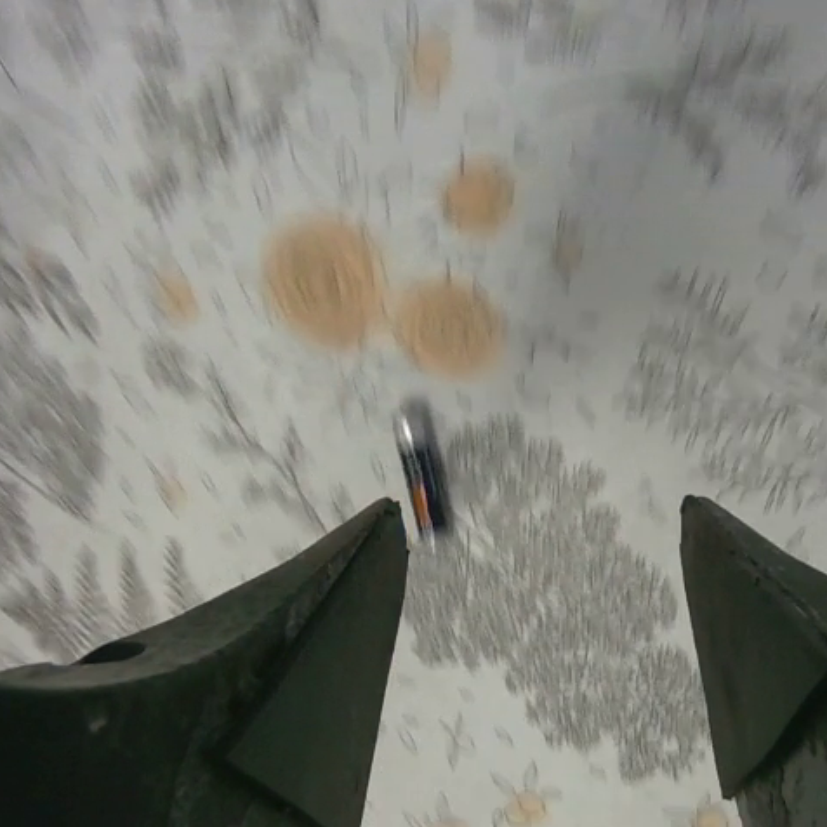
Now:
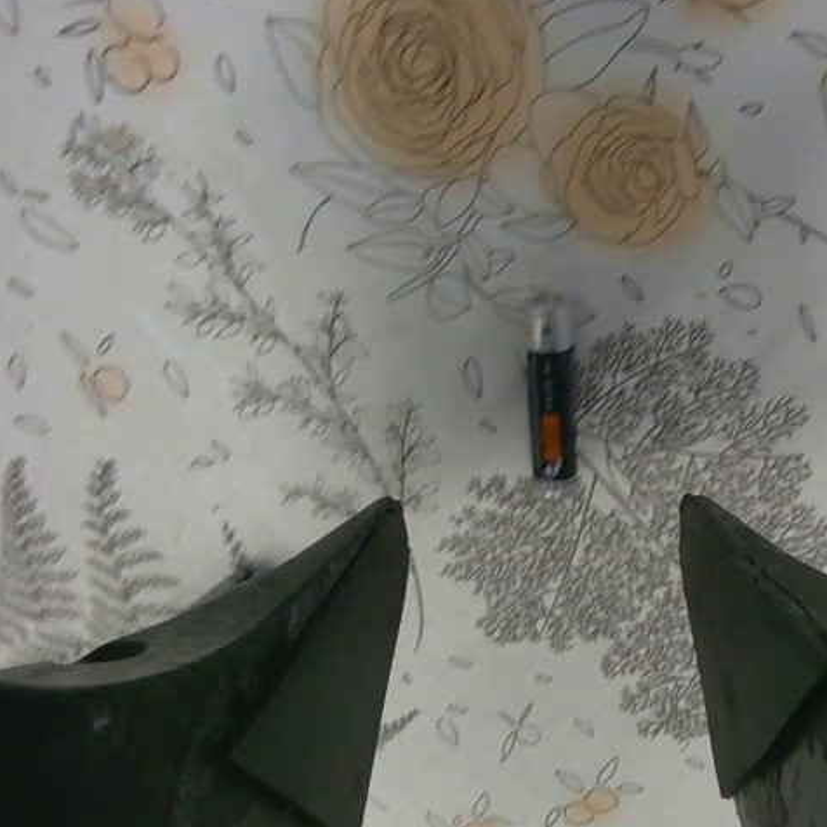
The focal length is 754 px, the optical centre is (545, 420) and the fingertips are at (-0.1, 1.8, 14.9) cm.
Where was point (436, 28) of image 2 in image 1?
[322, 262]
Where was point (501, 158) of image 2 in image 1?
[370, 330]
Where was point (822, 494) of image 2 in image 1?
[632, 535]
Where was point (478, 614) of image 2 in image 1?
[410, 639]
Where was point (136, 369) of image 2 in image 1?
[187, 481]
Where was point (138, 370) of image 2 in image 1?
[188, 481]
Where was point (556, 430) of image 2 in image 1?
[425, 497]
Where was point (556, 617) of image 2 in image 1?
[464, 641]
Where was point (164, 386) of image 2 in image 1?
[203, 490]
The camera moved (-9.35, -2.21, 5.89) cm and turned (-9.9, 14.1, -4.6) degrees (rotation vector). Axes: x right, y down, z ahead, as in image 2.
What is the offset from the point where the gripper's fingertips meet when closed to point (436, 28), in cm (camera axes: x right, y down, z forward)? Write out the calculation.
In image 1: (322, 262)
Lens distortion: small
With the camera's turn undone = (322, 262) rotated by (9.9, -14.1, 4.6) degrees = (100, 62)
Disparity in x = 100 − 436 = -336 px
Pixels from centre = 100 − 545 = -445 px
Depth = (focal length × move right − pixels from centre × move ahead) ÷ disparity = (754 × (-9.35) − (-445) × 5.89) ÷ (-336) = (-7049.9 − (-2621.05)) ÷ (-336) = -4428.85 ÷ (-336) = 13.2 cm
Right of the camera = (x − centre x) × depth ÷ focal length = (436 − 545) × 13.2 ÷ 754 = -1.9 cm
Down from the camera = (y − centre y) × depth ÷ focal length = (28 − 420) × 13.2 ÷ 754 = -6.9 cm
From the fingertips = (right, down, depth) − fingertips = (-1.9, -6.9, 13.2) − (-0.1, 1.8, 14.9) = (-1.8, -8.7, -1.7) cm
If I closed now, would that point be between the fingertips? no
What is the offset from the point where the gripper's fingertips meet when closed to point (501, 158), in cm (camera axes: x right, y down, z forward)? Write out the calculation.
In image 1: (370, 330)
Lens distortion: small
With the camera's turn undone = (370, 330) rotated by (9.9, -14.1, 4.6) degrees = (161, 153)
Disparity in x = 161 − 501 = -340 px
Pixels from centre = 161 − 545 = -384 px
Depth = (focal length × move right − pixels from centre × move ahead) ÷ disparity = (754 × (-9.35) − (-384) × 5.89) ÷ (-340) = (-7049.9 − (-2261.76)) ÷ (-340) = -4788.14 ÷ (-340) = 14.1 cm
Right of the camera = (x − centre x) × depth ÷ focal length = (501 − 545) × 14.1 ÷ 754 = -0.8 cm
Down from the camera = (y − centre y) × depth ÷ focal length = (158 − 420) × 14.1 ÷ 754 = -4.9 cm
From the fingertips = (right, down, depth) − fingertips = (-0.8, -4.9, 14.1) − (-0.1, 1.8, 14.9) = (-0.7, -6.7, -0.8) cm
If I closed now, would that point be between the fingertips? no
